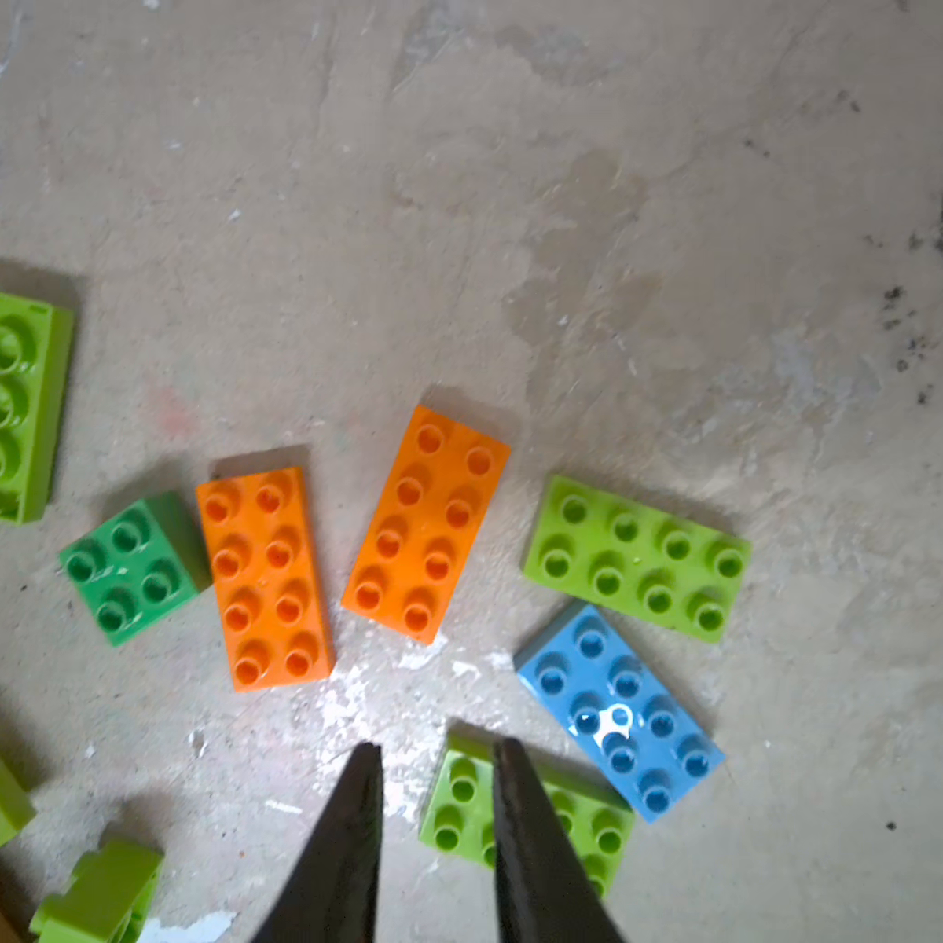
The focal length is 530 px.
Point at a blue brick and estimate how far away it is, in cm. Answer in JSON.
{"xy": [621, 714], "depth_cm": 16.8}
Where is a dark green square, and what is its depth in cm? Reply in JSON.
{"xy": [132, 572], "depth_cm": 15.8}
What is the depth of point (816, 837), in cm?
17.9
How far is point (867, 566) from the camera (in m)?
0.170
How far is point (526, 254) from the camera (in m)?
0.165
